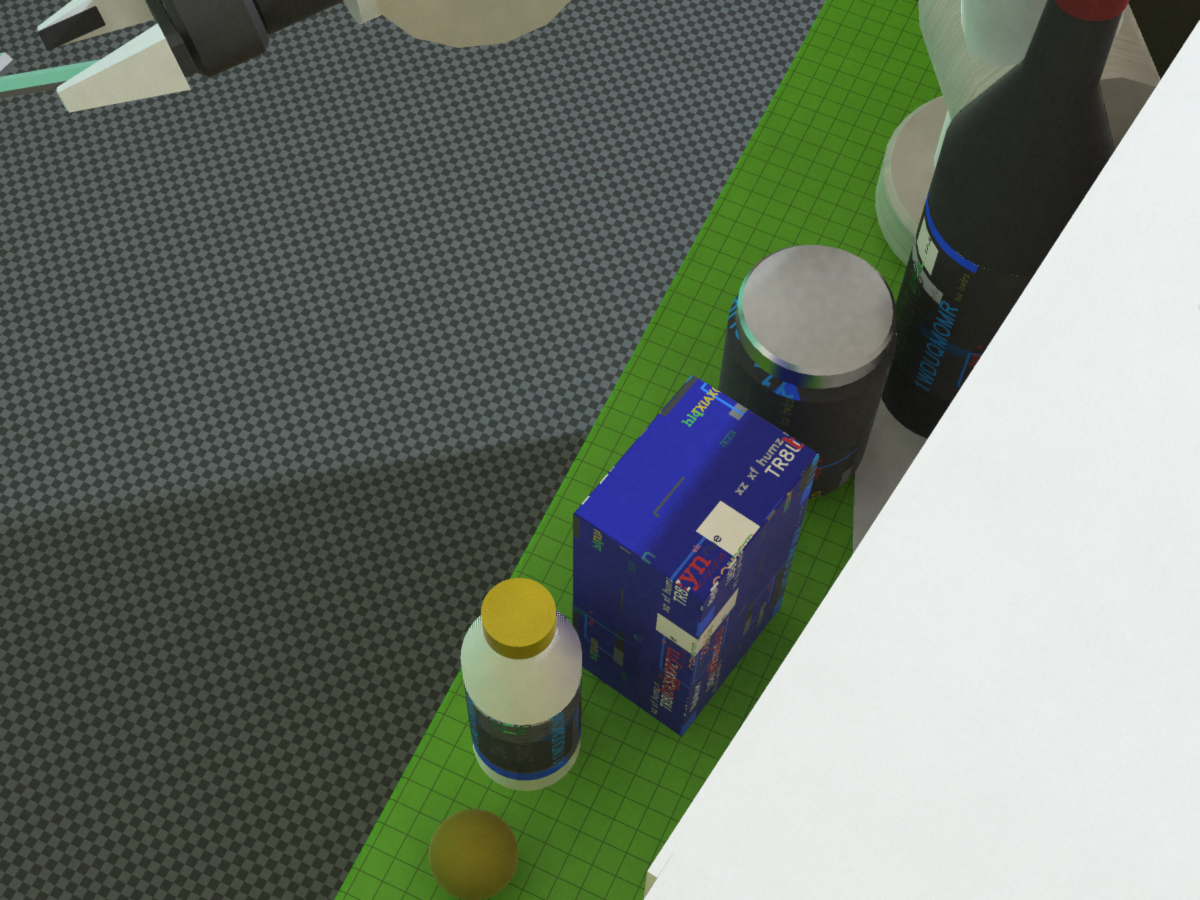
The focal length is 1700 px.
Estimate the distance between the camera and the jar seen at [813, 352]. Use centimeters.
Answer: 76.6 cm.
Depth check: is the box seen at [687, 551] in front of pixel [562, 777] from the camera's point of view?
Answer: Yes.
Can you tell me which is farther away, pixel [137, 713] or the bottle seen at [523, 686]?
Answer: Pixel [137, 713].
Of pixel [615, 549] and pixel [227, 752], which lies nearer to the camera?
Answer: Pixel [615, 549].
